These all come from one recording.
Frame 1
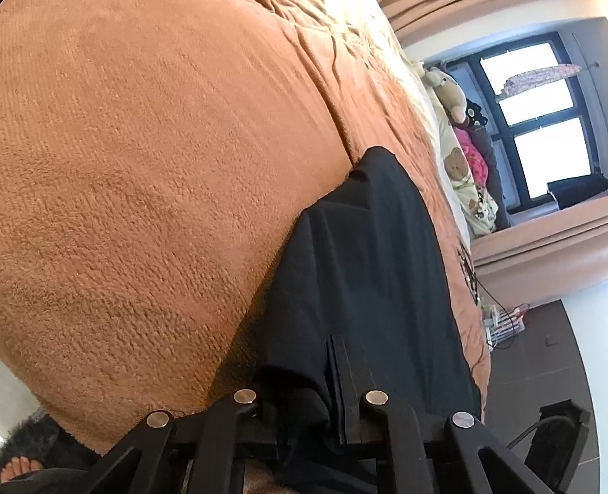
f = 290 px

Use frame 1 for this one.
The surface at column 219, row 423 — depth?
61 mm
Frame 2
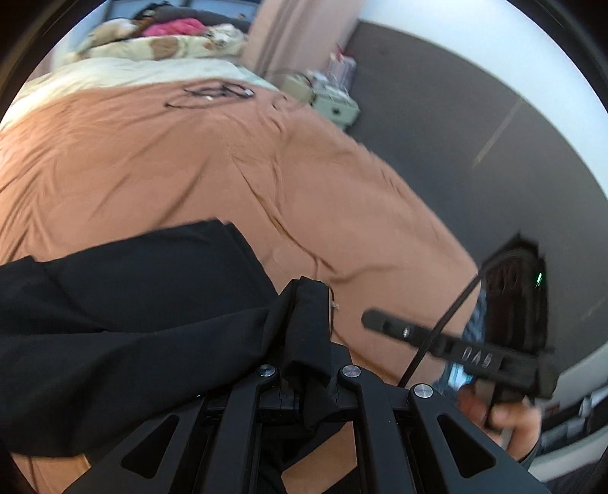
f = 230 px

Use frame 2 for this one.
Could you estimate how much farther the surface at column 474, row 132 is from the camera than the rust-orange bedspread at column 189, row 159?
504 mm
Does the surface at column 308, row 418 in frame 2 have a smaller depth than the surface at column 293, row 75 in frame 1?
Yes
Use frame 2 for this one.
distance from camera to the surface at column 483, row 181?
884 mm
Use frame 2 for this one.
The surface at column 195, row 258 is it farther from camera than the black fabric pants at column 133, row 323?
Yes
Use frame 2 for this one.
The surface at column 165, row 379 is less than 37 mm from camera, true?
No
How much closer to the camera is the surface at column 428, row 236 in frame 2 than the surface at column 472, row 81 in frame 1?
1222 mm
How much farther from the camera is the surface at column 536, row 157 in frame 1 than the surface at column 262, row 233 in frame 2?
1469 mm
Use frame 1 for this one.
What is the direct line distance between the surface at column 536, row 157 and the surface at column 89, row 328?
2799 mm
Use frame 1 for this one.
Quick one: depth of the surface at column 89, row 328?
62 mm
